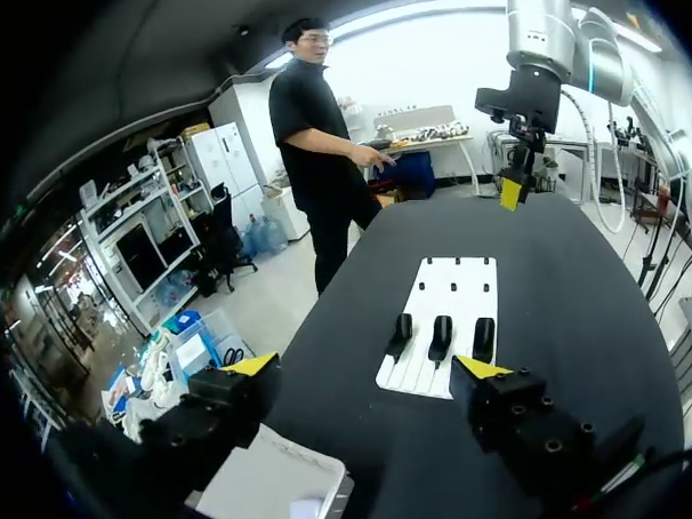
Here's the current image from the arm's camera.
### Find how much deeper the point at (487, 138) is than the point at (488, 402) in this image. Report lengths in cm.
223 cm

### Distance from camera to the point at (405, 370): does it exceed 20 cm?
Yes

### At what distance from the camera does the point at (187, 253) appear? Report lengths in cm.
249 cm

### I'd like to know which is nearer the camera: the point at (206, 433) or the point at (291, 296).
The point at (206, 433)

### does the camera sit more than 300 cm from the point at (300, 289)
No

### how far is the point at (487, 138) from the point at (300, 289) in real life
Report lengths in cm.
272 cm

